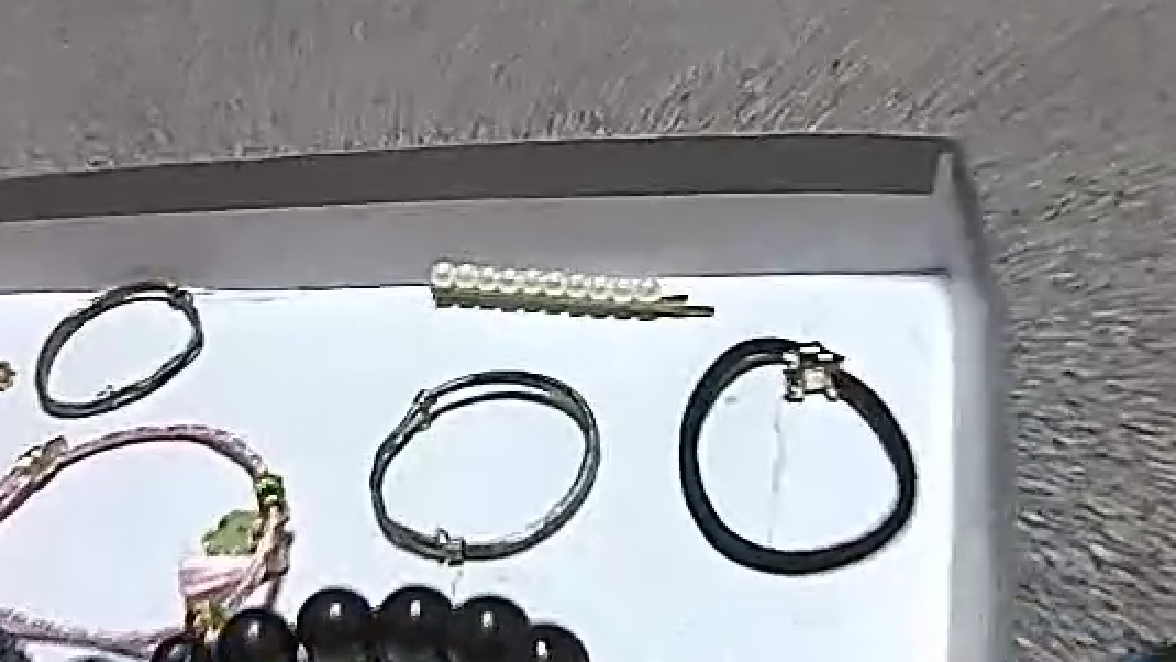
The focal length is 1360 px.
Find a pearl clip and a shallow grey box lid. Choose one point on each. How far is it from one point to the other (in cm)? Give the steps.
Pearl clip: pixel (568, 289), depth ≈ 30.7 cm
Shallow grey box lid: pixel (985, 465), depth ≈ 21.7 cm
Difference in the image plane ≈ 7.8 cm
Depth difference = 30.7 - 21.7 = 9.0 cm
Total distance = √(difference in the image plane² + depth difference²) = √(7.8² + 9.0²) = 11.9 cm
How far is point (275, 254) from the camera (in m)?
0.331
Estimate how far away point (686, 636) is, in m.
0.228
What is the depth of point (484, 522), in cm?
25.7
